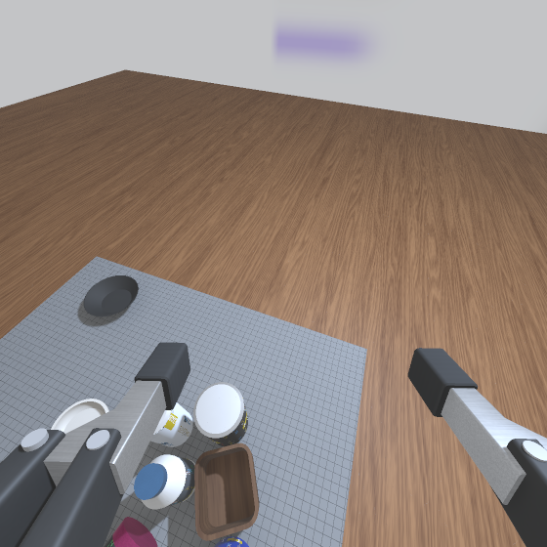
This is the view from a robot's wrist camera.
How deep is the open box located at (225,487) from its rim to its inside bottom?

6.1 centimeters.

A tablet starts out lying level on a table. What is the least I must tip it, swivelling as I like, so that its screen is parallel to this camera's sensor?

40 deg.

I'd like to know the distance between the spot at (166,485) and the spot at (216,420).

7.8 centimeters.

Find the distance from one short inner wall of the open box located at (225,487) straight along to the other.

7.7 centimeters.

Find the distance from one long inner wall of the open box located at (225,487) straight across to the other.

6.7 centimeters.

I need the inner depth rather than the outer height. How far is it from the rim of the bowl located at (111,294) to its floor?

2.4 centimeters.

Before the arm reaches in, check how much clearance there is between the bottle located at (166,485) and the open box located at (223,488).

0.7 centimeters.

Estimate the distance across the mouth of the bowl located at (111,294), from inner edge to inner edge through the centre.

10.6 centimeters.

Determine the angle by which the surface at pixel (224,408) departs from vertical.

90 deg.

